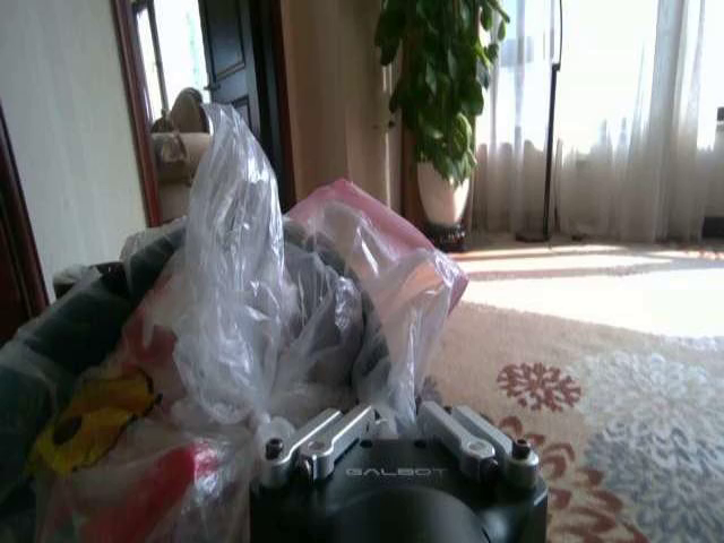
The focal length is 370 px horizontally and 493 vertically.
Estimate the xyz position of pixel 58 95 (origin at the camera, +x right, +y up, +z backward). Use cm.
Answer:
(-113.6, 51.1, -134.8)

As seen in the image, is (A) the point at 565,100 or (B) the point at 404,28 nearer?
(B) the point at 404,28

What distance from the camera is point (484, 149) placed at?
104.14 inches

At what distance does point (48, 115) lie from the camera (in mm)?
1325

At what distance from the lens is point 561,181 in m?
2.394

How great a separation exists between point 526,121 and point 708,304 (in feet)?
4.688

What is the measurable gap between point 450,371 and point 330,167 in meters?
1.475

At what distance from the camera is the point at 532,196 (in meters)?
2.512

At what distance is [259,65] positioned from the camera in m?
2.268

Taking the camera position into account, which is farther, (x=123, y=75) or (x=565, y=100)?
(x=565, y=100)

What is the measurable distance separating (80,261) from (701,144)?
9.820ft

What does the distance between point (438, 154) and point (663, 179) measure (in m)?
1.288

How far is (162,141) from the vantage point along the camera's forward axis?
122.92 inches

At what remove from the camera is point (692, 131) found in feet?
6.473

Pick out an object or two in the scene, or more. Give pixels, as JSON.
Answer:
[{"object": "bag", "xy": [243, 307]}]

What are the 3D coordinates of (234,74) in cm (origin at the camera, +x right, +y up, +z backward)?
(-87.7, 103.4, -245.4)

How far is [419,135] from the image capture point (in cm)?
206.2

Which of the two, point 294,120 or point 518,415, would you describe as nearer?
point 518,415
